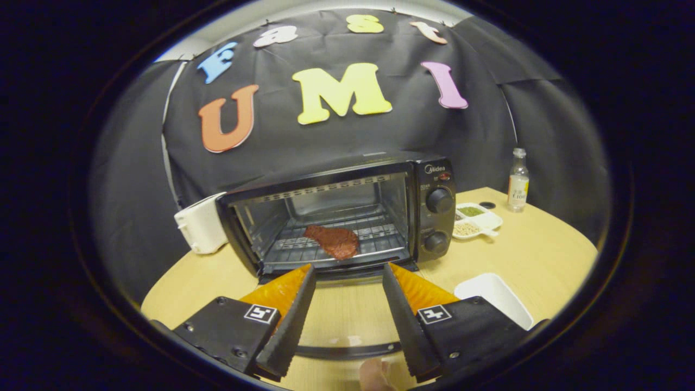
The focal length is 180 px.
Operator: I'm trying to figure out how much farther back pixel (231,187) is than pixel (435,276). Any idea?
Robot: 0.372 m, approximately.
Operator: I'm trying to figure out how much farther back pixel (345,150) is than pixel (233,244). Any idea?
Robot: 0.392 m, approximately.
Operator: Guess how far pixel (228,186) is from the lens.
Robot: About 0.600 m.
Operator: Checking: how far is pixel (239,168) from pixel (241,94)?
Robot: Best guess: 0.391 m.
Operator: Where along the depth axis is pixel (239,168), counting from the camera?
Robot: 0.589 m.
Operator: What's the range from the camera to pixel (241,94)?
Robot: It's about 0.497 m away.
